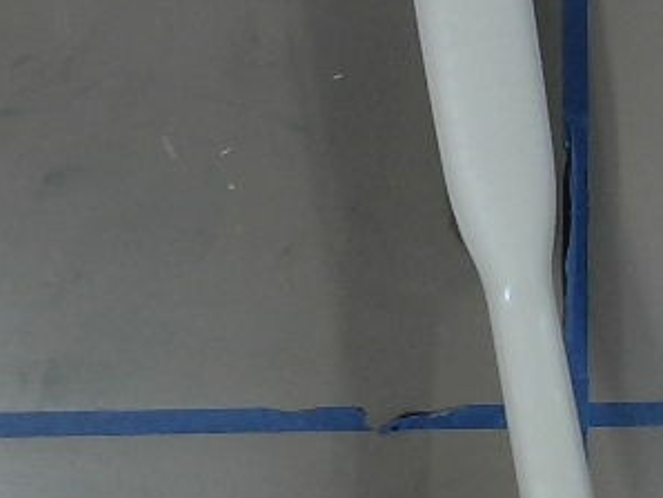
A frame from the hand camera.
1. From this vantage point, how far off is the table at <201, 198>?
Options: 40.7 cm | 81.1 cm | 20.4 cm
40.7 cm
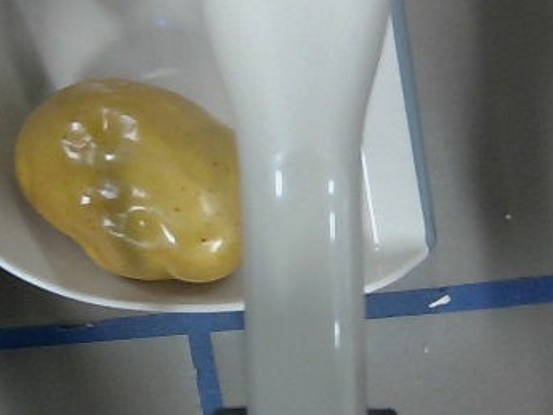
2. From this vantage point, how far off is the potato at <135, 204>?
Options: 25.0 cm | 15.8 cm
25.0 cm
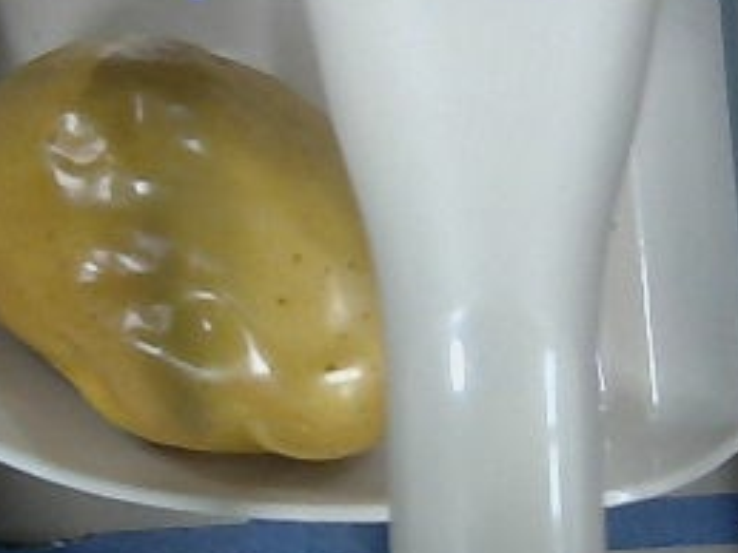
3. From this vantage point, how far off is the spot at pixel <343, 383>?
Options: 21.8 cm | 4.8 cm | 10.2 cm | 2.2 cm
21.8 cm
